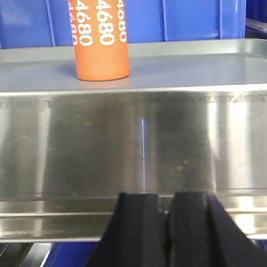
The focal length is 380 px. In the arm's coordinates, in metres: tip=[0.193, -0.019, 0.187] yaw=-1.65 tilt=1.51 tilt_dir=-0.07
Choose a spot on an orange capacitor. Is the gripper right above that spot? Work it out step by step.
Orange capacitor: pixel (100, 29)
Where the gripper would land: (162, 209)
Error right in the image ≈ -0.047 m
Error up in the image ≈ 0.211 m
Image right, in the arm's axes = (cos(yaw), sin(yaw)) = (cos(-1.65), sin(-1.65)) = (-0.079, -0.997)
Image up, in the arm's axes = (-sin(yaw), cos(yaw)) = (0.997, -0.079)
Move = error right · image right + error up · image up = -0.047 · (-0.079, -0.997) + 0.211 · (0.997, -0.079) = (0.214, 0.030) m
New position = tip + move = (0.193, -0.019) + (0.214, 0.030) = (0.407, 0.011) m
Distance to move = √(0.214² + 0.030²) = 0.216 m
Lined up (within 0.02 m)? 0.216 ≥ 0.02, so no
